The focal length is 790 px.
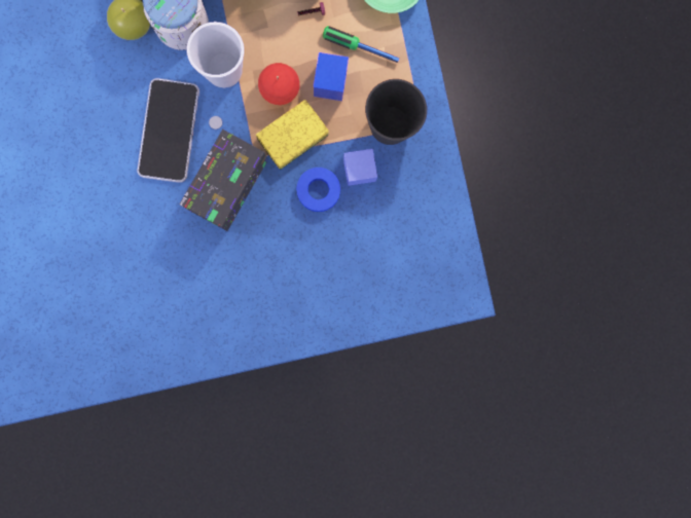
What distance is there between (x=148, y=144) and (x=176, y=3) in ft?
0.68

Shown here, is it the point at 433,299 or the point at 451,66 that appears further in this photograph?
the point at 451,66

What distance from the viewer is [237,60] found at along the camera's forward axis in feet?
3.88

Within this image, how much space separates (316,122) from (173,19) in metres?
0.24

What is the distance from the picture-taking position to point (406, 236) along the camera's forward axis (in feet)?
3.89

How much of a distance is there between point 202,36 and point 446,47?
1.05 metres

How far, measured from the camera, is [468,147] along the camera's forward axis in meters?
2.02

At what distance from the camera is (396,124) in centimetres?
118.7

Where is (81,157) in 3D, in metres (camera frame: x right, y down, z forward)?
(-0.385, -0.148, 1.175)

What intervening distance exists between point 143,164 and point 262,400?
37.01 inches

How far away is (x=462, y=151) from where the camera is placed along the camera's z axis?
6.611ft

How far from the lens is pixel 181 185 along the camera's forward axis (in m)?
1.18

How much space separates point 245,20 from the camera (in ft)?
3.91

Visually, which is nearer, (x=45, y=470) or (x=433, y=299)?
(x=433, y=299)

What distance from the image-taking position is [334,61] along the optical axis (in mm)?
1139

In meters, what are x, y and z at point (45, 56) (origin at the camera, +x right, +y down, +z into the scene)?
(-0.439, -0.298, 1.181)

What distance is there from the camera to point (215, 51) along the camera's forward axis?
117.3 cm

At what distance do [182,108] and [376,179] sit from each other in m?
0.30

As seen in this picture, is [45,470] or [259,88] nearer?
[259,88]

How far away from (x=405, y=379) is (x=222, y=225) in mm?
995

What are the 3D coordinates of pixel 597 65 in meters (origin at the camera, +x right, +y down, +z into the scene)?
(0.662, -0.509, 2.038)
